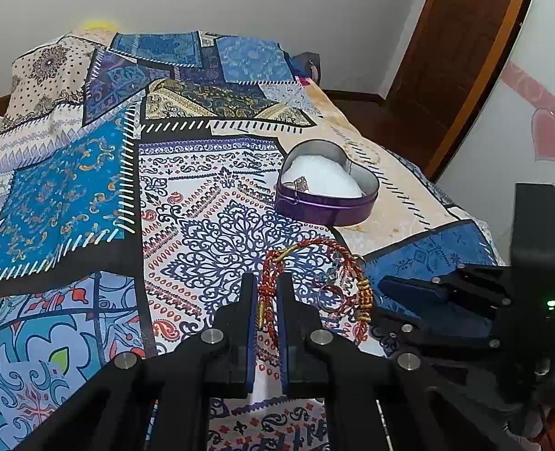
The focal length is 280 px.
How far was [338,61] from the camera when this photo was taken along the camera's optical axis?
168.5 cm

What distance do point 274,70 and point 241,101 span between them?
392 mm

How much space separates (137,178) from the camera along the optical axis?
24.2cm

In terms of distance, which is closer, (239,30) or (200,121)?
(200,121)

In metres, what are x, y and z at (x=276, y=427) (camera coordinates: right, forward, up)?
(0.000, 0.124, -0.109)

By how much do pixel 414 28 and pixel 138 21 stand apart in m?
1.865

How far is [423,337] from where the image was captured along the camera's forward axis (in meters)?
0.148

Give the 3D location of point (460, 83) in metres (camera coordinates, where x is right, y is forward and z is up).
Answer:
(1.212, 1.385, 0.909)

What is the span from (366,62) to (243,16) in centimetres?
105.0

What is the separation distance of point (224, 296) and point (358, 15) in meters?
1.967

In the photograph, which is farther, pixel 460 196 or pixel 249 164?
pixel 460 196

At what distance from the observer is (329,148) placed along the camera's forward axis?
0.303 meters

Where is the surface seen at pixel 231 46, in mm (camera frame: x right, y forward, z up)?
(-126, 665, 496)

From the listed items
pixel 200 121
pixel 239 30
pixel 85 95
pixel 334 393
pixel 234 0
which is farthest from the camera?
pixel 239 30

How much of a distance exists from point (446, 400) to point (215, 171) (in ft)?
0.902

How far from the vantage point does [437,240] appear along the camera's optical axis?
0.840 ft

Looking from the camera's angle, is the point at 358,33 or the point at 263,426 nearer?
the point at 263,426

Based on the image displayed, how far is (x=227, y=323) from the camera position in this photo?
3.51 inches

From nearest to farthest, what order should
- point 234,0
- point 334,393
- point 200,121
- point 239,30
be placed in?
point 334,393 < point 200,121 < point 234,0 < point 239,30

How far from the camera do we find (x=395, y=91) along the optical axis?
1912 millimetres

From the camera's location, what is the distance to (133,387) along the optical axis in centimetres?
5.7

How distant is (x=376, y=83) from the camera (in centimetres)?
199.9

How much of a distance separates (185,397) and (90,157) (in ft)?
0.883
